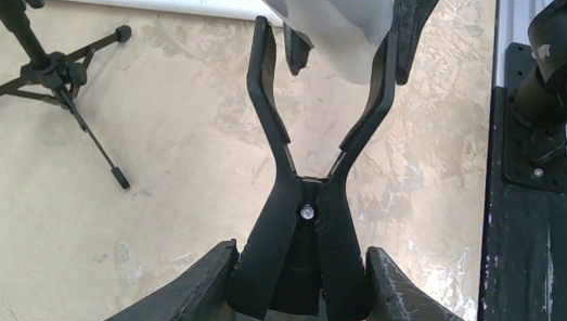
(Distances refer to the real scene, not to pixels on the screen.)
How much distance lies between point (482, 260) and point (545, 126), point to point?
I'd say 0.165 m.
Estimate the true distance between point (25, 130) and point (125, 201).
I get 0.131 m.
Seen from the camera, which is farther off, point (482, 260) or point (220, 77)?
I think point (220, 77).
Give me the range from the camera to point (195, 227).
0.446 m from the camera.
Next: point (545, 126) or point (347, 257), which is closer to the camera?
Point (347, 257) is closer.
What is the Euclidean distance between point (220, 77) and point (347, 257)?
Just about 0.437 m.
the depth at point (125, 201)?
That's 0.456 m.
